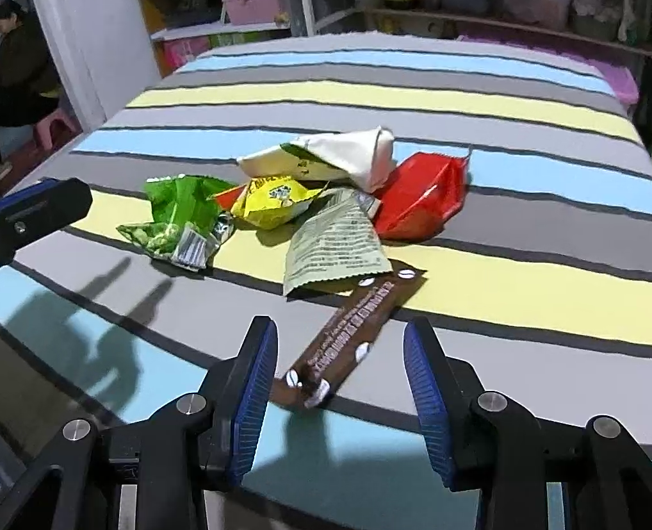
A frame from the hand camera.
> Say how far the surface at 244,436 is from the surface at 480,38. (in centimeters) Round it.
125 cm
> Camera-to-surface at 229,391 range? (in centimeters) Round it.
9 cm
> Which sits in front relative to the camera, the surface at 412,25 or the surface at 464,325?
The surface at 464,325
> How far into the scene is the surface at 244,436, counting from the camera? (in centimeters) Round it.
8 cm
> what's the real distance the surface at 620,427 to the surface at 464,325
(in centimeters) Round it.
11 cm
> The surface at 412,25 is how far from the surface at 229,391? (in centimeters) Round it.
135 cm
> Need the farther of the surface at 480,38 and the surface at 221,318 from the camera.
The surface at 480,38
